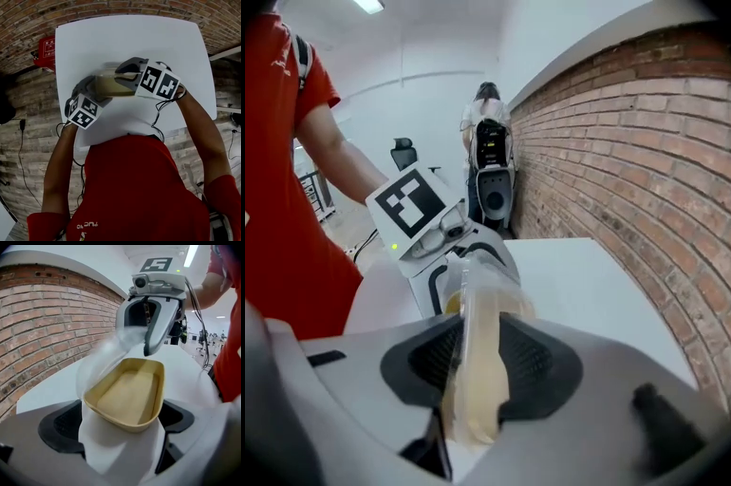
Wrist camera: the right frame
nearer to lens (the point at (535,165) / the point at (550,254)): point at (550,254)
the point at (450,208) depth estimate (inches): 5.9
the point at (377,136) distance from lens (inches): 65.1
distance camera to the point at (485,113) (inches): 36.9
